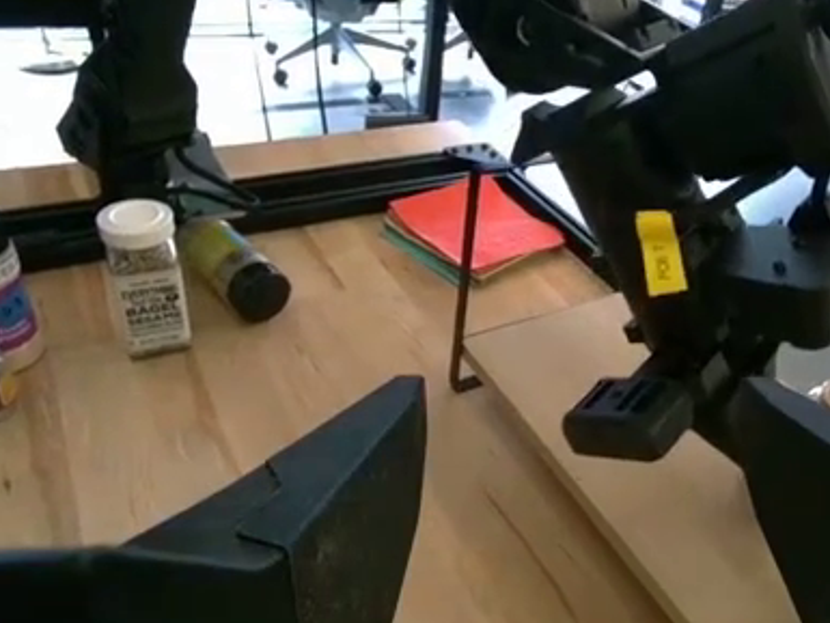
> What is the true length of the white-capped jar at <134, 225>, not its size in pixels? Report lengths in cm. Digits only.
11.1
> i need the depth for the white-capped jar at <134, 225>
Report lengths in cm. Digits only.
44.8
